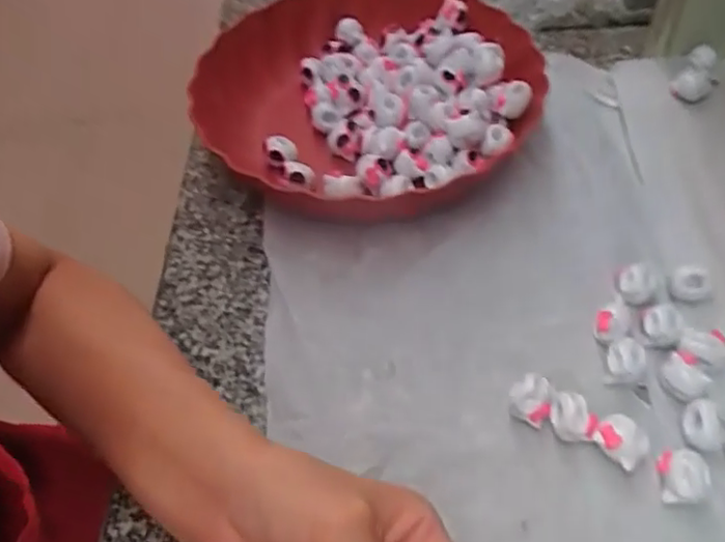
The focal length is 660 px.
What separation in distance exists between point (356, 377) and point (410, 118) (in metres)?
0.203

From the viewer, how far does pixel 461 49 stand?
0.510 meters

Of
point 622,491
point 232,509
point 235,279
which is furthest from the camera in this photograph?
point 235,279

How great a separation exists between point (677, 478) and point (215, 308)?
11.00 inches

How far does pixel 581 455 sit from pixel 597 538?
0.042 metres

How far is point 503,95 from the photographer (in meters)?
0.463

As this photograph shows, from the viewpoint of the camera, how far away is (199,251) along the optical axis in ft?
1.461

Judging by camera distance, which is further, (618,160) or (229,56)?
(229,56)

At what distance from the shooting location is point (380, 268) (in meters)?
0.429

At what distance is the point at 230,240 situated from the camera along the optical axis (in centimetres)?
45.0

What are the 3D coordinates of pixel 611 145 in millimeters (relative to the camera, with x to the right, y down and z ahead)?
(180, -91, 469)

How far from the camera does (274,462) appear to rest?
0.252 m

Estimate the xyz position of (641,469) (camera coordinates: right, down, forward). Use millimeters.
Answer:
(140, 100, 316)

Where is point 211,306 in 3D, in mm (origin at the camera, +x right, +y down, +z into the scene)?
(-94, 22, 417)

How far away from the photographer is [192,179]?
490mm

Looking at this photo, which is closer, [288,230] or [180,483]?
[180,483]

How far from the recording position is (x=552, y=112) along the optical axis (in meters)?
0.473

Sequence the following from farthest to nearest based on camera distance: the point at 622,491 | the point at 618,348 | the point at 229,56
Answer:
the point at 229,56, the point at 618,348, the point at 622,491

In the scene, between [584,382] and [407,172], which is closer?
[584,382]

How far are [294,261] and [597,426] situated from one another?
0.714 feet

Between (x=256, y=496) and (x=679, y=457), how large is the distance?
0.207 metres

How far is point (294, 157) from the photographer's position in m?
0.471

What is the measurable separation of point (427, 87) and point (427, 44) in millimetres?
82
